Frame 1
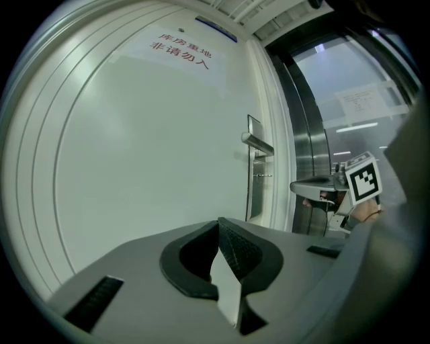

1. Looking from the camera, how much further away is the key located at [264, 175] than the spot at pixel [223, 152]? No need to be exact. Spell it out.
Seven centimetres
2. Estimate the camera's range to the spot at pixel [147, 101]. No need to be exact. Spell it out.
Fifteen centimetres
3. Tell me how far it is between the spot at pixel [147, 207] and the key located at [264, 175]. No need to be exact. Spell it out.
Thirty-two centimetres
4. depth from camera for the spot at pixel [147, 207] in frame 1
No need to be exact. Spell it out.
Fourteen centimetres
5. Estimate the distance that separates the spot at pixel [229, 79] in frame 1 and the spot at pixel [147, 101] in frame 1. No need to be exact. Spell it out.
Twenty-eight centimetres
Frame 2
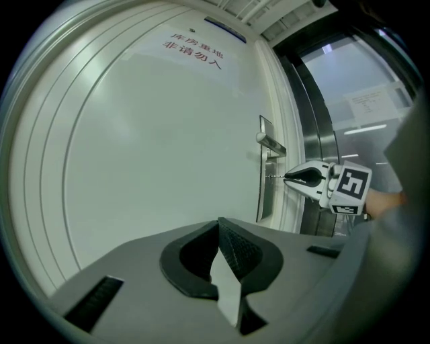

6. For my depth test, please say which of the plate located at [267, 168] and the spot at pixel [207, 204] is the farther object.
The plate located at [267, 168]
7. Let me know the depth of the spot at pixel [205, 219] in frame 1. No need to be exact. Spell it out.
Twenty centimetres
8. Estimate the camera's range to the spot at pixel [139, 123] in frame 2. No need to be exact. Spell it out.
Fourteen centimetres
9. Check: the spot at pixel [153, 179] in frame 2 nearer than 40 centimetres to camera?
Yes
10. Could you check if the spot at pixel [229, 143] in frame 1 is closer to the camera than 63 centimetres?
Yes
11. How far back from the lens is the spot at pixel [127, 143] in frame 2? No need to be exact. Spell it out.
Thirteen centimetres
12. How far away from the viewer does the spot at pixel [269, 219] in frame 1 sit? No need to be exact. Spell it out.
Thirty centimetres
